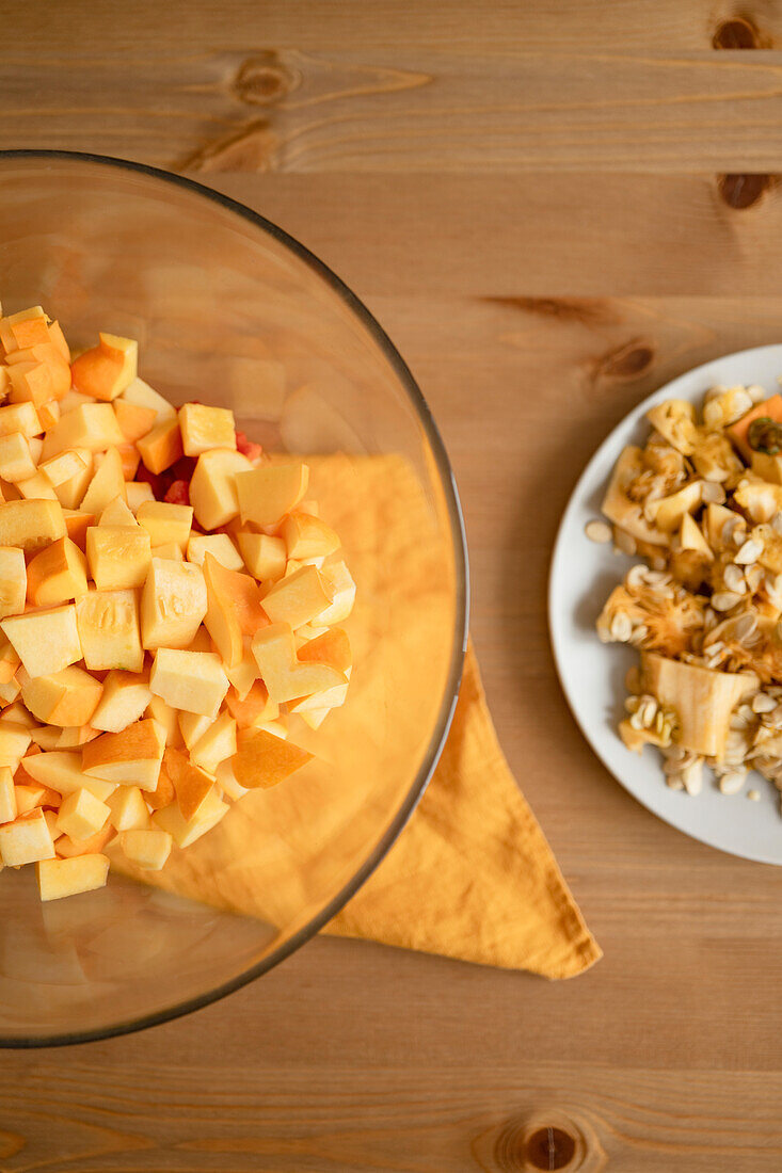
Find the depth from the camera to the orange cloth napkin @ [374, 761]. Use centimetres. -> 47.0 centimetres
